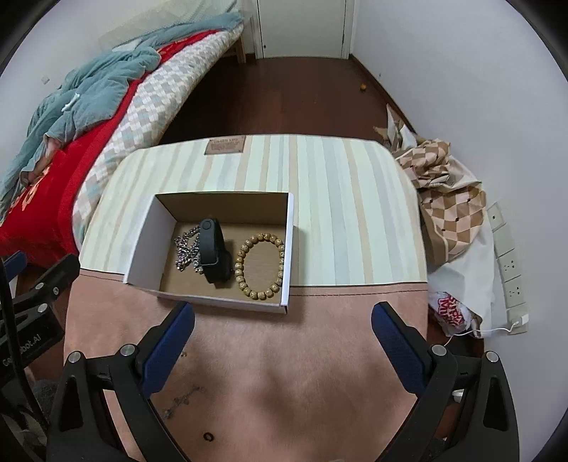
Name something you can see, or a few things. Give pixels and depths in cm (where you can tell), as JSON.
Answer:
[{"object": "black wristband", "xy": [213, 249], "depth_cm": 23.4}, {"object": "thin chain", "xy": [181, 400]}, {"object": "bed", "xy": [53, 156]}, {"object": "silver chain", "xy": [186, 247]}, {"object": "small dark ring", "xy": [208, 435]}, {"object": "table", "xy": [341, 199], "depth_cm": 31.5}]

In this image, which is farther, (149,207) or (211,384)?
(149,207)

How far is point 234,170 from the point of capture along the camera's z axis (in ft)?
1.135

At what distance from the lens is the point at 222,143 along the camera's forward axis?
37.8 centimetres

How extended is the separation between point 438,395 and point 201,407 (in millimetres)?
270

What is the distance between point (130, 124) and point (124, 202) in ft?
0.941

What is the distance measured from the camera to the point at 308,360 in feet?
0.743

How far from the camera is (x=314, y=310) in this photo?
25.1 centimetres

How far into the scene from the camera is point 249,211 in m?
0.273

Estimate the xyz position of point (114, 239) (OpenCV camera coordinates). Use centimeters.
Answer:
(-29.6, -0.4, 30.3)

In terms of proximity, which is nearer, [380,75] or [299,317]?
[299,317]

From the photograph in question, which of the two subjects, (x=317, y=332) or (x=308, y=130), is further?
(x=308, y=130)

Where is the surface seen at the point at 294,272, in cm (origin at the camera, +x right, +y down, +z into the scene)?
(1.5, 3.8, 27.2)

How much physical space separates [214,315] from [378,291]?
0.208 meters

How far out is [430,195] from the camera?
63.4 cm

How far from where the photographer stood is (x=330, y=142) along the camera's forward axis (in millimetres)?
366

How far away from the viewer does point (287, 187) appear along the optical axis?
1.074 feet

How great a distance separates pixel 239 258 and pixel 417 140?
909 mm
